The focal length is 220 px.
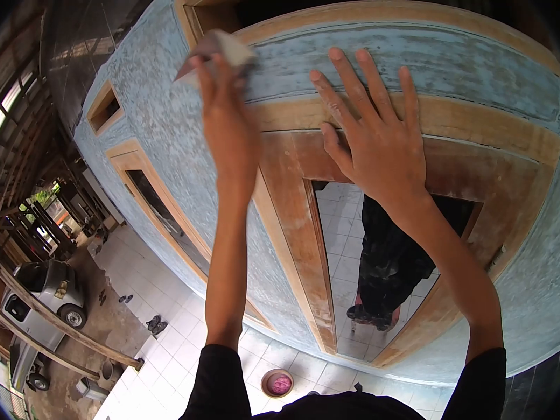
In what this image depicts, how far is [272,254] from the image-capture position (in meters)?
0.516

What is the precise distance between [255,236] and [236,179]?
0.886 feet

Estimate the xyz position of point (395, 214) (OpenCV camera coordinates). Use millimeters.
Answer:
(125, 4, 210)

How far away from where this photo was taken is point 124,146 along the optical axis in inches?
21.32

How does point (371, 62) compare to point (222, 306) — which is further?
point (222, 306)

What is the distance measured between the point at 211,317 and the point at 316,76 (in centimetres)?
35.7

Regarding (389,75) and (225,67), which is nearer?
(389,75)

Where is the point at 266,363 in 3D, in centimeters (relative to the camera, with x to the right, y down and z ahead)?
(-11.8, 149.4, 170.8)

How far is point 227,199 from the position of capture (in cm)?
25.2

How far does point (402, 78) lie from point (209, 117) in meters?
0.202

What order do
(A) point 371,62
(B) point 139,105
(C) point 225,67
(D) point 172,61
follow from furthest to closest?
(B) point 139,105
(D) point 172,61
(C) point 225,67
(A) point 371,62

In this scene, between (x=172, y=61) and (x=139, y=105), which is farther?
(x=139, y=105)

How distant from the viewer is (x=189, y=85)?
0.270 meters

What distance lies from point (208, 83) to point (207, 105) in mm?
33

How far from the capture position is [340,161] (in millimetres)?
222

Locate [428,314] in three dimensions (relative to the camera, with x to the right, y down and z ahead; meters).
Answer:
(0.361, 0.249, 0.383)

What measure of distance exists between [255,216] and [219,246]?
0.162 m

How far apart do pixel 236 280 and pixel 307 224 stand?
154 mm

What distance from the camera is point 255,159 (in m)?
0.242

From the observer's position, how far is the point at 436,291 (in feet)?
1.047

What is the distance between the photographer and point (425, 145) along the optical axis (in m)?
0.184

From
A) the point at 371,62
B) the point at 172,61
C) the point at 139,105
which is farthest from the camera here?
the point at 139,105

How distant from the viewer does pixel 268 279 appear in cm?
65.5
